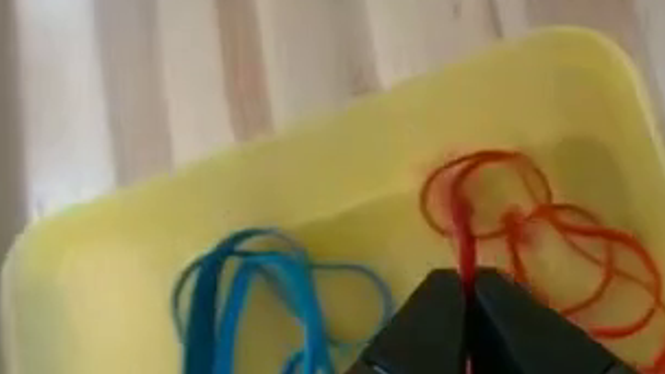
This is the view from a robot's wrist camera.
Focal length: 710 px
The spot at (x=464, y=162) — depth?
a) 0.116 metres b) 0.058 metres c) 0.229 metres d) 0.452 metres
c

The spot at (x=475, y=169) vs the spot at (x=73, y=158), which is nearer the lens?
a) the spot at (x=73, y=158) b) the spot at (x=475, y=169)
b

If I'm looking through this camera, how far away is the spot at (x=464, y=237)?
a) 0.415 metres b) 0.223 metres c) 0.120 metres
b

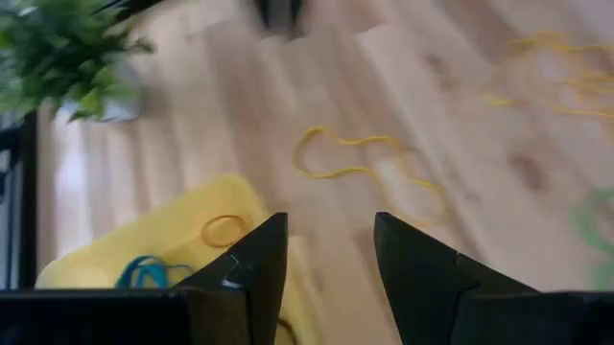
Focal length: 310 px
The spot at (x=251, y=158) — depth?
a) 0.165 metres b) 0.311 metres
b

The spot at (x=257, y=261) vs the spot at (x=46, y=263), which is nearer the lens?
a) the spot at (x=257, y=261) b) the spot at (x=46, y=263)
a

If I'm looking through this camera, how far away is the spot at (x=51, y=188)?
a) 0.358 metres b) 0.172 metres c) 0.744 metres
a

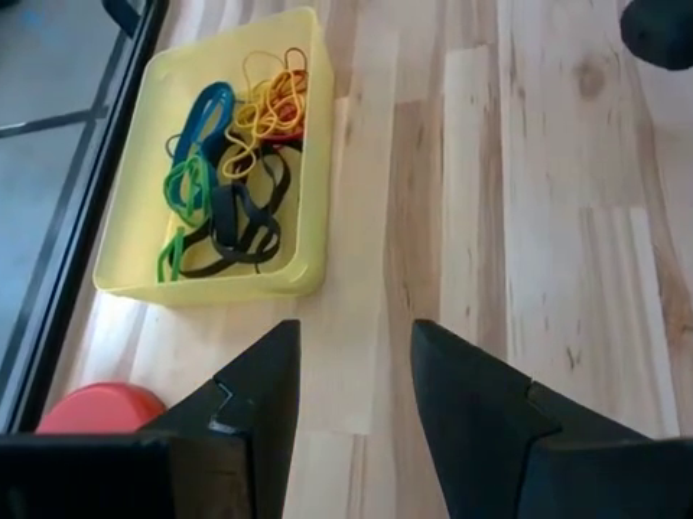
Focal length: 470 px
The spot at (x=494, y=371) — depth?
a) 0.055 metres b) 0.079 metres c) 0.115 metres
b

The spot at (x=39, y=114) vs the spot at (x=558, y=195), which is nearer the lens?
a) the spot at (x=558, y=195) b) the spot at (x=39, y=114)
a

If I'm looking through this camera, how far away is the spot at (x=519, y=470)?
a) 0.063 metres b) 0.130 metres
a

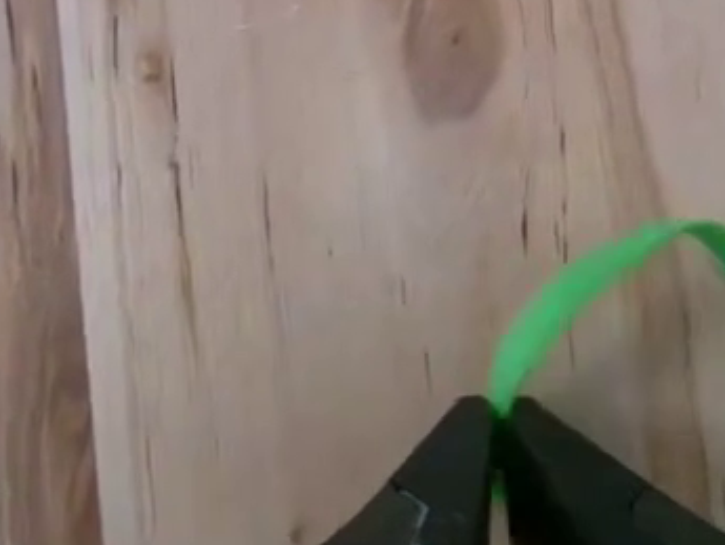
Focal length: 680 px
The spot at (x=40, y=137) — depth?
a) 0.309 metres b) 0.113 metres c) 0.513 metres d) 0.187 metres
b

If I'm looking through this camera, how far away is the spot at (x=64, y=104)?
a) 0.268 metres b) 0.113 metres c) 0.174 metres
b

